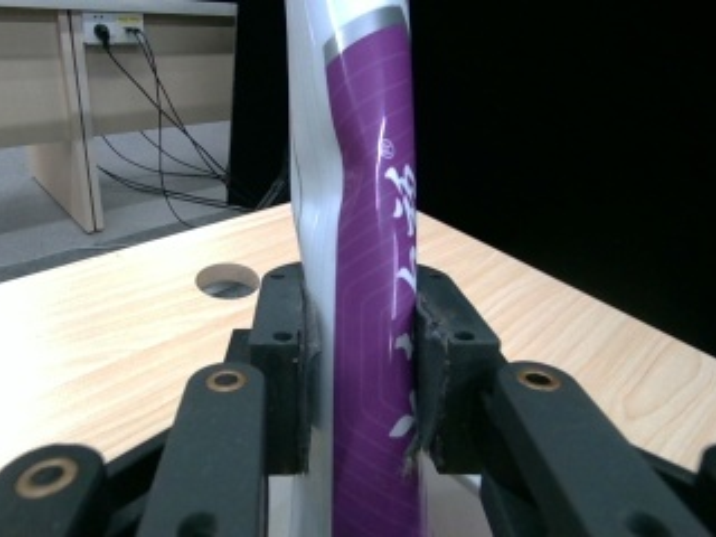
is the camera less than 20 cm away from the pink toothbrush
No pink toothbrush visible
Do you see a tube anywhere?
Yes
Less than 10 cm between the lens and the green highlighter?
Not in frame
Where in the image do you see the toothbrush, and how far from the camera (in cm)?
Not in frame
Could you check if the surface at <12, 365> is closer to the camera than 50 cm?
Yes
